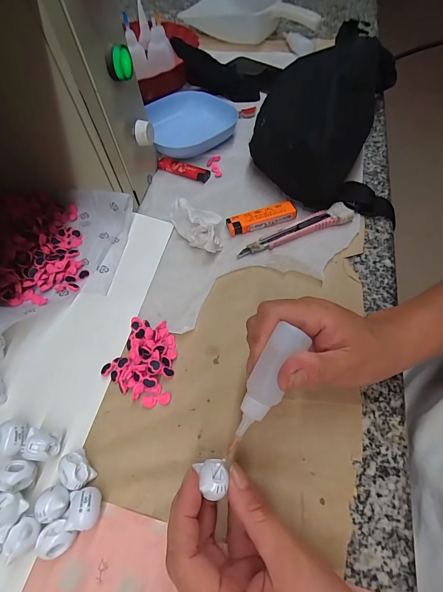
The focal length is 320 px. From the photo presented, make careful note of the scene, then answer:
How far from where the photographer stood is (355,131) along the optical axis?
1.144 ft

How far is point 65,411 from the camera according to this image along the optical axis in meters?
0.27

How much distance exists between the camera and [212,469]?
203mm

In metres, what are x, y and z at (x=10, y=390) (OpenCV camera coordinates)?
(-0.181, 0.081, 0.271)

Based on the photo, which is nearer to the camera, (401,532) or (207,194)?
(401,532)

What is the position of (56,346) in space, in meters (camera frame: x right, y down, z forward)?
(-0.153, 0.047, 0.294)

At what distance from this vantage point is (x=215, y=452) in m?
0.25

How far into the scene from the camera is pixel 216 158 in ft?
1.44

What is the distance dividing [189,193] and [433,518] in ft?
1.35

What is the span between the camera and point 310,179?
362mm

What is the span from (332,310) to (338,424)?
0.331 ft

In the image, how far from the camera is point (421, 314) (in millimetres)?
251

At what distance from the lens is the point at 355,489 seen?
0.751ft

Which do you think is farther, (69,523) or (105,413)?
(105,413)

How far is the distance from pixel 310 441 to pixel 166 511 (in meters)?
0.12

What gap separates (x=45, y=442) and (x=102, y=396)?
0.05 metres

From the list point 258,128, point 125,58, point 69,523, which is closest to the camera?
point 69,523

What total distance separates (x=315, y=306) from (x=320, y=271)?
0.418ft

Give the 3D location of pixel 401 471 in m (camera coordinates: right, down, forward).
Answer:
(0.133, 0.130, 0.233)

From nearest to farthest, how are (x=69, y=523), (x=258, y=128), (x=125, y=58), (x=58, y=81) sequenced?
(x=69, y=523), (x=58, y=81), (x=125, y=58), (x=258, y=128)

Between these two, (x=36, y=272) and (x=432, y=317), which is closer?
(x=432, y=317)

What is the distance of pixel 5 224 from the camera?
1.207 feet

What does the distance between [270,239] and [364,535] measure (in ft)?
0.88
